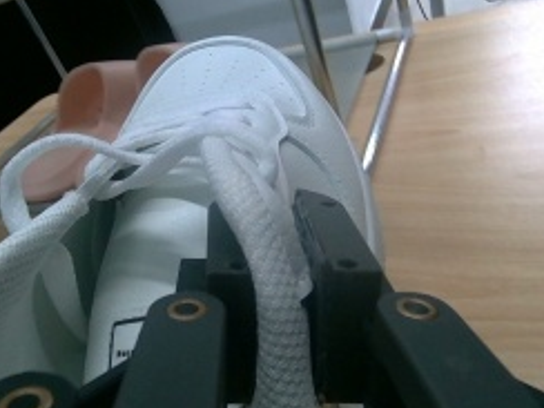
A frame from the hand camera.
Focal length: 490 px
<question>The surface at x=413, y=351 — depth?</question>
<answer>Approximately 6.4 cm</answer>
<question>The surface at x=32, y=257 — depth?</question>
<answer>Approximately 9.3 cm</answer>
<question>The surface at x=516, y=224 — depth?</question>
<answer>Approximately 27.1 cm</answer>
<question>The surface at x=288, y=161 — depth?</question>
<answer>Approximately 14.1 cm</answer>
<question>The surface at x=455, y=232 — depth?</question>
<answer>Approximately 27.9 cm</answer>
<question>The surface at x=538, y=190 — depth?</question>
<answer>Approximately 28.5 cm</answer>
